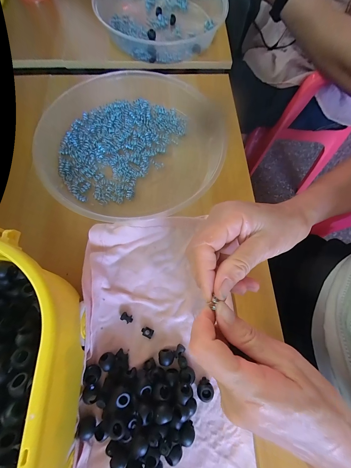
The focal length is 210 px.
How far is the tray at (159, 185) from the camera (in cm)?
28.4
